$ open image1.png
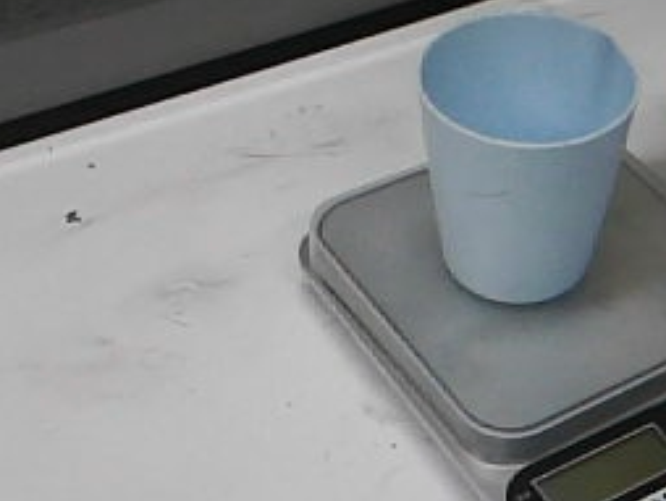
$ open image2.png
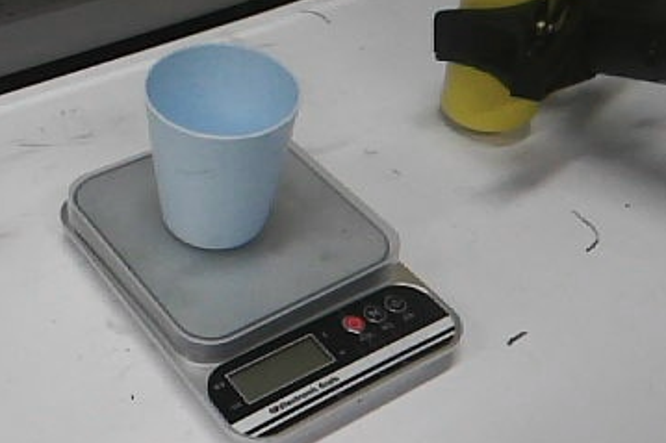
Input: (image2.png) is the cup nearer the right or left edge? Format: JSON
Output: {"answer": "left"}
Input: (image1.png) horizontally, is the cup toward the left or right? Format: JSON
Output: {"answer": "right"}
